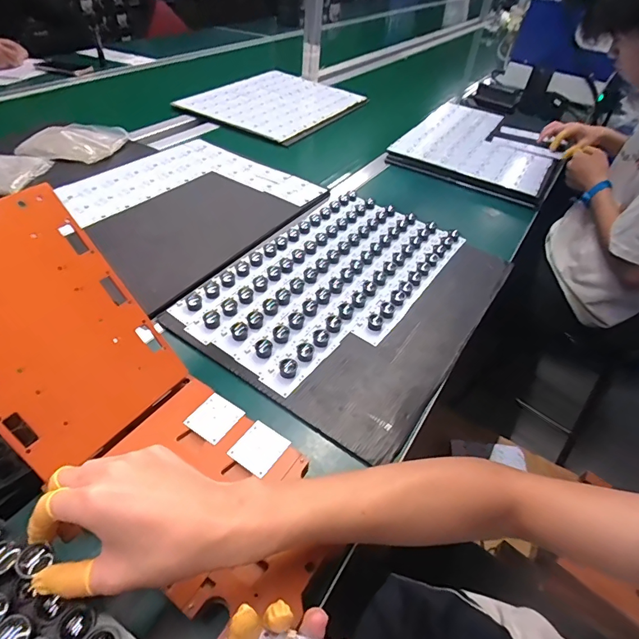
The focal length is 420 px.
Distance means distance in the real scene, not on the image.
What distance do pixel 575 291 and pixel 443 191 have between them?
0.40 metres

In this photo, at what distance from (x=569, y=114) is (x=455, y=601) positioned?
1536 mm

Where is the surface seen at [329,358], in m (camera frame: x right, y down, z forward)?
(0.014, 0.051, 0.555)

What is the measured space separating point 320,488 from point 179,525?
0.10 m

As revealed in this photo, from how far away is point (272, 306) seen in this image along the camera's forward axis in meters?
0.60

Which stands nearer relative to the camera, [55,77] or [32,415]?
[32,415]

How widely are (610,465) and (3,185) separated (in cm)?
191.4

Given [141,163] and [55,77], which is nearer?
[141,163]

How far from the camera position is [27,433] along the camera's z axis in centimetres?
36.4

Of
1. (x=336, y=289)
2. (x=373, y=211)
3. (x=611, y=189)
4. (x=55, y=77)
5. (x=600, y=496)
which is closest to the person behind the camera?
(x=600, y=496)

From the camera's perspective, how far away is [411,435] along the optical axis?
1.598ft

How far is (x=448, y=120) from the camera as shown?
1.18 meters

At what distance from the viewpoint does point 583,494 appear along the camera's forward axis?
0.33m

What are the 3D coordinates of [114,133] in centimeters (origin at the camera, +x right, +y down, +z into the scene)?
(-45.5, -41.1, 94.1)

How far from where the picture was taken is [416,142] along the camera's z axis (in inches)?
41.52

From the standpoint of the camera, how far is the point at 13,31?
146.0cm

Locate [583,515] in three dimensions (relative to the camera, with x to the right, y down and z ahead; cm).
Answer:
(19.6, 14.6, 31.5)

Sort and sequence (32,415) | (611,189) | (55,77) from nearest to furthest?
(32,415) < (611,189) < (55,77)

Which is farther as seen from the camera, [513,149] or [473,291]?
[513,149]

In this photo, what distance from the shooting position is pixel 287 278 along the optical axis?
2.153ft

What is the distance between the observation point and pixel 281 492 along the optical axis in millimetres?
309

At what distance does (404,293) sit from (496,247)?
1.497 ft

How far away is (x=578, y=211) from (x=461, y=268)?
0.52 m
